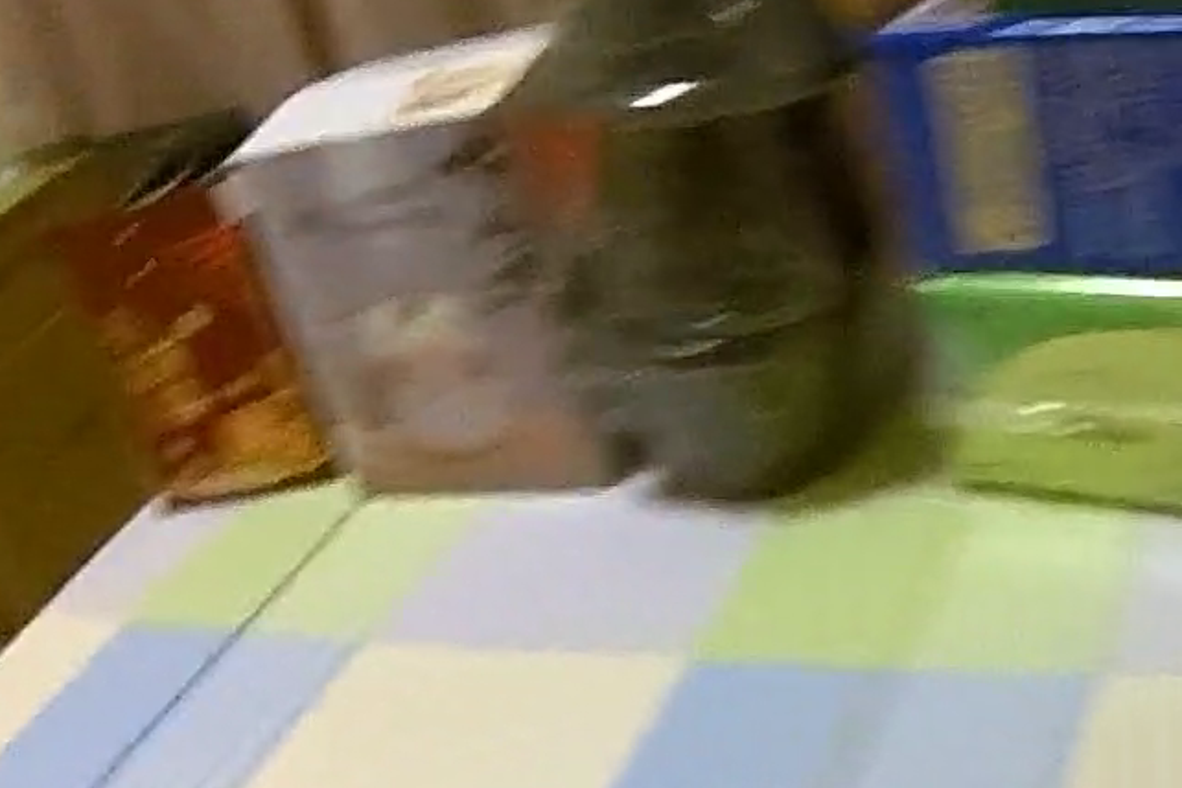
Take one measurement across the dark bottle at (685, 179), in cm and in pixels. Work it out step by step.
True size ~ 12.2 cm
Edge pixels: (546, 206), (852, 147)
Size in pixels = sqrt((852 - 546)**2 + (206 - 147)**2) = 312 px
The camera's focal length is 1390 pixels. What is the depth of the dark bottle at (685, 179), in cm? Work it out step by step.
Depth = focal length * true size / size in pixels = 1390 * 12.2 / 312 = 54.4 cm
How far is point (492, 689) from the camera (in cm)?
50.1
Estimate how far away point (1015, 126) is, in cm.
44.2
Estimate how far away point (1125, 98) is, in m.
0.419
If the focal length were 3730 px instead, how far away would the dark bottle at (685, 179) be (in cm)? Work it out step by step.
Depth = focal length * true size / size in pixels = 3730 * 12.2 / 312 = 145.9 cm
